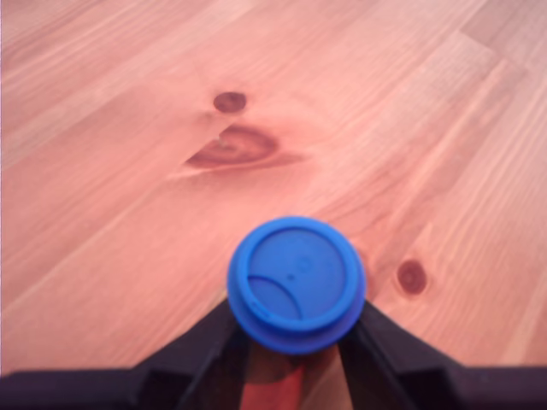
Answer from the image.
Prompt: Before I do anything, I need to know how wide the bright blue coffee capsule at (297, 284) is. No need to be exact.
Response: Best guess: 3 centimeters.

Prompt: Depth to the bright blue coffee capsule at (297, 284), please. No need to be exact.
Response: Roughly 9 centimeters.

